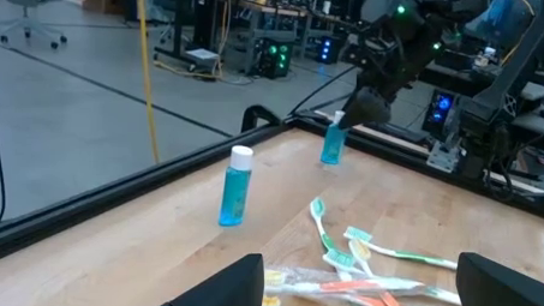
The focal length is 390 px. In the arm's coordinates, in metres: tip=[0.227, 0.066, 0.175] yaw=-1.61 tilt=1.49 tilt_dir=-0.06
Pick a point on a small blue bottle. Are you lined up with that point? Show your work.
Small blue bottle: at (240, 165)
Going straight down, the gripper lands: below the image
Gap right in the image ≈ -0.078 m
Gap up in the image ≈ 0.300 m
Image right, in the arm's axes = (cos(yaw), sin(yaw)) = (cos(-1.61), sin(-1.61)) = (-0.039, -0.999)
Image up, in the arm's axes = (-sin(yaw), cos(yaw)) = (0.999, -0.039)
Move = gap right · image right + gap up · image up = -0.078 · (-0.039, -0.999) + 0.300 · (0.999, -0.039) = (0.303, 0.066) m
New position = tip + move = (0.227, 0.066) + (0.303, 0.066) = (0.530, 0.132) m
Length of the move = √(0.303² + 0.066²) = 0.310 m
Lined up (within 0.02 m)? 0.310 ≥ 0.02, so no
